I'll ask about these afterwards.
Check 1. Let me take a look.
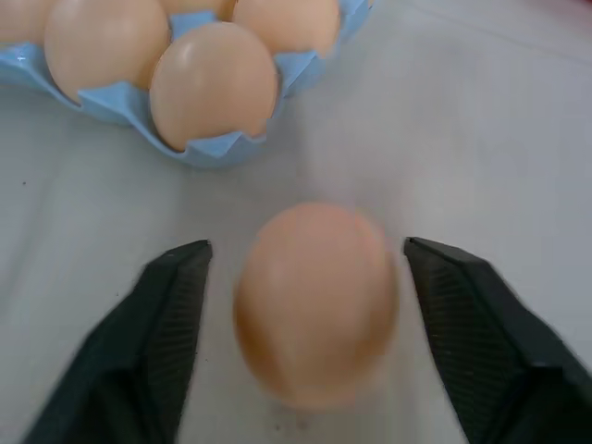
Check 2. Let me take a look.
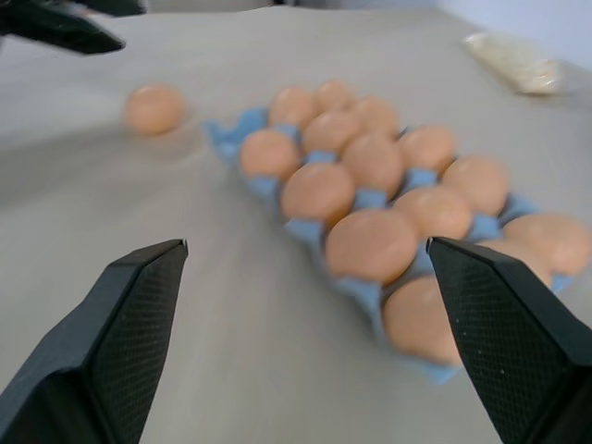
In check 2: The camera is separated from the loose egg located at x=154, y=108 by 0.30 m.
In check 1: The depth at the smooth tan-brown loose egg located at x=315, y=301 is 0.08 m.
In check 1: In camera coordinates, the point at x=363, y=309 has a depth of 0.08 m.
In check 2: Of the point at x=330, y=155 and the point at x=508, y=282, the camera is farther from the point at x=330, y=155.
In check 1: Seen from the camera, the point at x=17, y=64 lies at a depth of 0.13 m.
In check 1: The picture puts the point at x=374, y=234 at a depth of 0.09 m.
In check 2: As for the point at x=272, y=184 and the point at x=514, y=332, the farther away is the point at x=272, y=184.
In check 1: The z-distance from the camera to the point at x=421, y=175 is 0.14 m.
